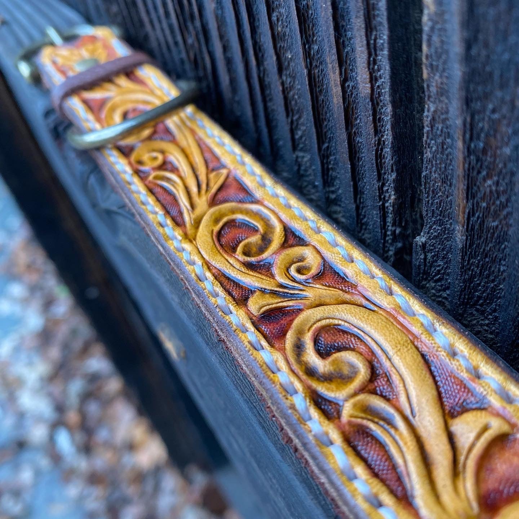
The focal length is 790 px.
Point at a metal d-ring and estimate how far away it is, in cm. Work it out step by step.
Pixel: (134, 121)
Endpoints: (73, 146), (200, 90)
Size in the image = sqrt((200 - 73)^2 + (146 - 90)^2) = 139 px
True size: about 4.8 cm
Depth = focal length * true size / size in the image = 790 * 4.8 / 139 = 27.3 cm
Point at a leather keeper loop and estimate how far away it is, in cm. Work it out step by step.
Pixel: (95, 77)
Endpoints: (50, 98), (145, 53)
Size in the image = sqrt((145 - 50)^2 + (98 - 53)^2) = 105 px
True size: about 3.9 cm
Depth = focal length * true size / size in the image = 790 * 3.9 / 105 = 29.3 cm
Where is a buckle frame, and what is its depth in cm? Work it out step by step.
Pixel: (52, 40)
Endpoints: (16, 67), (115, 25)
Size in the image = sqrt((115 - 16)^2 + (67 - 25)^2) = 108 px
True size: about 4.5 cm
Depth = focal length * true size / size in the image = 790 * 4.5 / 108 = 32.9 cm
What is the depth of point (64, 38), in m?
0.330
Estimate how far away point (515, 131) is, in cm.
18.5
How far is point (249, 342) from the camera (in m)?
0.211
